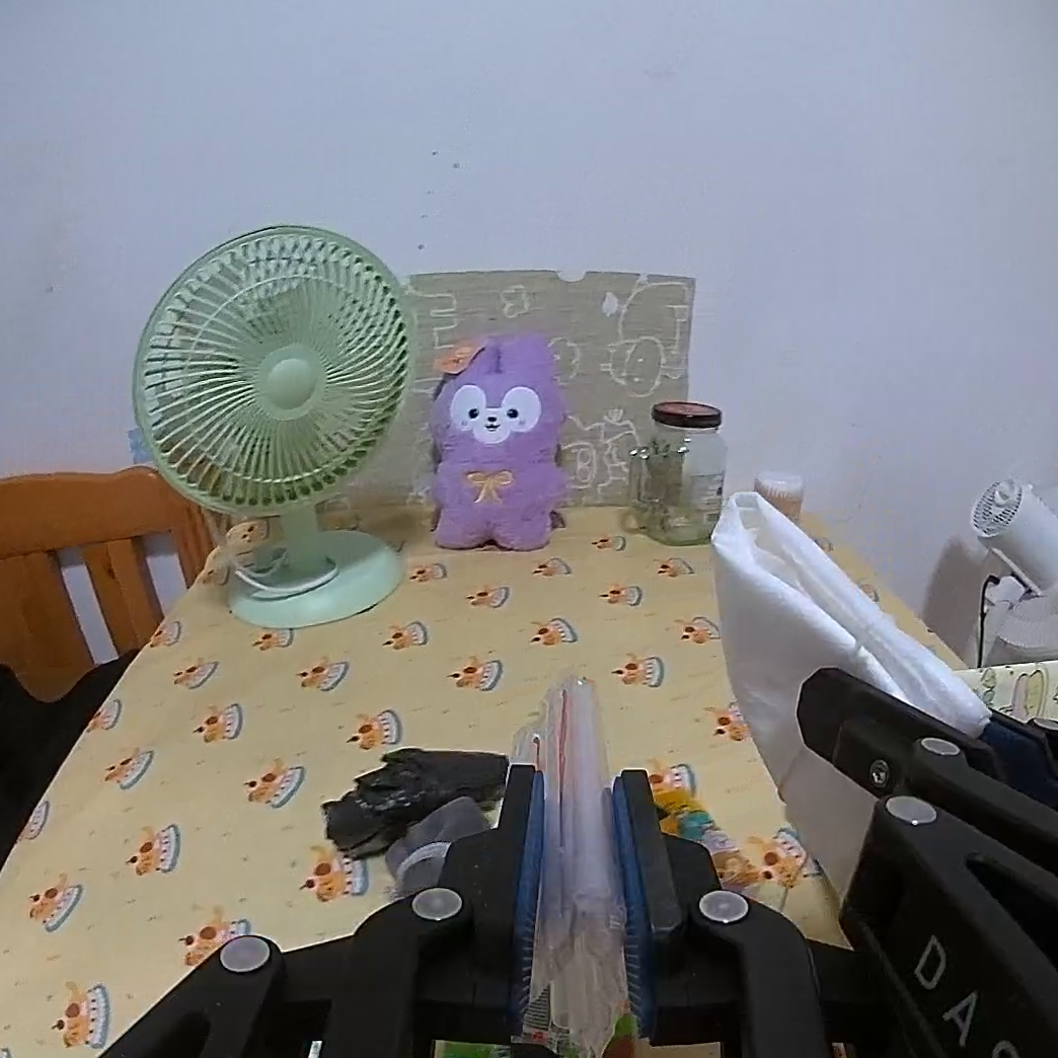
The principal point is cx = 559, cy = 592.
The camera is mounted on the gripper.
Identify the fuzzy purple plush rabbit and give its position relative to the camera as x, y, z in inches, using the axes x forward, y left, z up.
[23.3, 2.8, 8.1]
With axes x forward, y left, z up, give the vector in inches that goes from the camera to the green desk fan.
[14.0, 7.8, 6.8]
